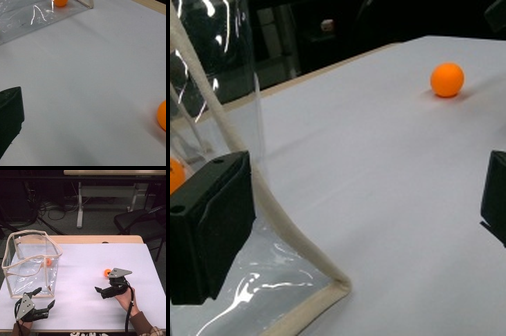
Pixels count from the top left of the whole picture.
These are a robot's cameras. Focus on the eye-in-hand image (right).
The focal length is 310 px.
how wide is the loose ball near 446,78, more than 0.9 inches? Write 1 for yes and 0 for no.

1

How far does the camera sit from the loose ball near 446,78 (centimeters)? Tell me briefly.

The estimated depth of the loose ball near 446,78 from the camera is 36.4 centimeters.

